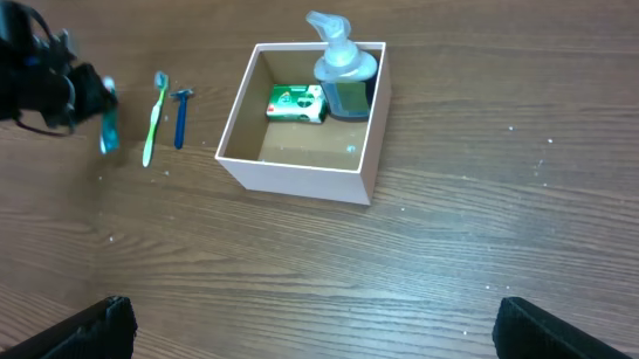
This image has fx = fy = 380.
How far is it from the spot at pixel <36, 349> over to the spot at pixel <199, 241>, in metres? Best guess: 0.497 m.
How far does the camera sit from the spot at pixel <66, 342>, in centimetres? Estimated at 7.1 cm.
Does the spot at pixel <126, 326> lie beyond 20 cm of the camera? no
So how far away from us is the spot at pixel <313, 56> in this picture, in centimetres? Depth: 53.2 cm.
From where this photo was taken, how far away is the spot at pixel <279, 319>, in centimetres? Close to 47.1 cm.
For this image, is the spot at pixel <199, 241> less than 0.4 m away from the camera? no
